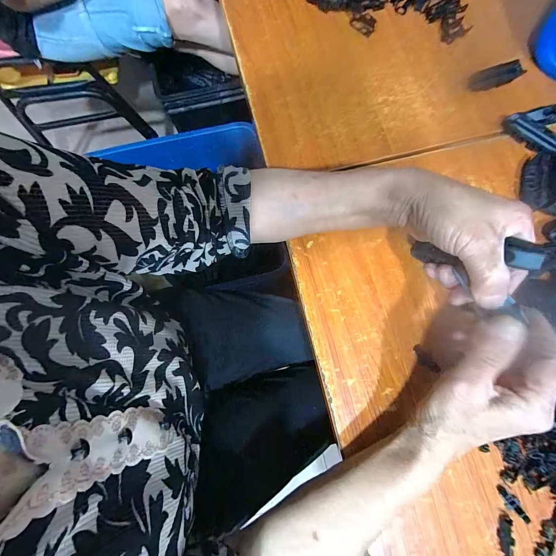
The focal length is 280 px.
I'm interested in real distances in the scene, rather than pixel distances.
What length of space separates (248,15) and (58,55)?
0.498m

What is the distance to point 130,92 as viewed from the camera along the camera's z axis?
105.7 centimetres

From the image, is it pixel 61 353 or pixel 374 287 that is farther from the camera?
pixel 374 287

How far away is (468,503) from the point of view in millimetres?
279

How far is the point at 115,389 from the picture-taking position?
218 millimetres

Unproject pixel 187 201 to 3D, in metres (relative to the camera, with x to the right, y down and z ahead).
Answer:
(-0.087, -0.074, 0.271)

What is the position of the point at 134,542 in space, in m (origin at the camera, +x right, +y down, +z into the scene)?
(-0.092, 0.170, 0.184)

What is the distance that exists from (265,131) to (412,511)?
0.454m

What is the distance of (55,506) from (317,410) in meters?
0.284

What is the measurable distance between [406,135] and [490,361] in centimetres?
29.2

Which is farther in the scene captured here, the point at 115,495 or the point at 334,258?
the point at 334,258

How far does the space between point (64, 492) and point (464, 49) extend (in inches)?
24.83

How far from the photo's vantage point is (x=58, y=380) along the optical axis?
7.28 inches

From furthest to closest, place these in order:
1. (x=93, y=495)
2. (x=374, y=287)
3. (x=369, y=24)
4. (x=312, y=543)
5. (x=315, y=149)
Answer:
(x=369, y=24)
(x=315, y=149)
(x=374, y=287)
(x=312, y=543)
(x=93, y=495)

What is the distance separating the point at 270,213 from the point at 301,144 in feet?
0.453

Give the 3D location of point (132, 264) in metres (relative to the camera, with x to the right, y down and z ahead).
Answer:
(-0.134, -0.013, 0.261)

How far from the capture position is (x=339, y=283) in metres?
0.322

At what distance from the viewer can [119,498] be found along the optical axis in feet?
0.628

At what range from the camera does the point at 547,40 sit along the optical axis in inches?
13.89

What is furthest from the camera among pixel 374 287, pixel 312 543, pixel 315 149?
pixel 315 149

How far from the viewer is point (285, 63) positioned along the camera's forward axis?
1.295 ft

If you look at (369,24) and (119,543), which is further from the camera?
(369,24)

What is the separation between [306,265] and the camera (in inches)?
12.84
